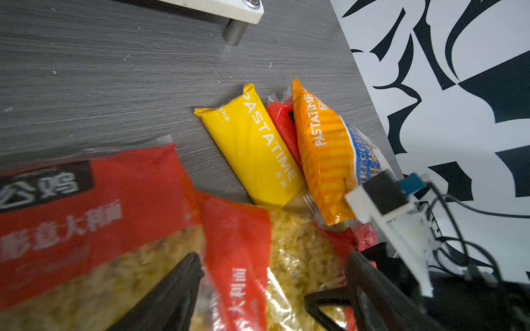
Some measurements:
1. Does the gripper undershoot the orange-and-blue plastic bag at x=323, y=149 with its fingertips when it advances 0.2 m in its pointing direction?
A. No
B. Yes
A. No
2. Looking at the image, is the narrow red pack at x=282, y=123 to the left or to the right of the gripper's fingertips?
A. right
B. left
A. right
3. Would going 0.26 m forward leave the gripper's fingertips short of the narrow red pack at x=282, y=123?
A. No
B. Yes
A. No
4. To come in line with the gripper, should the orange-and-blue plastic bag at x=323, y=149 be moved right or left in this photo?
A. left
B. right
A. left
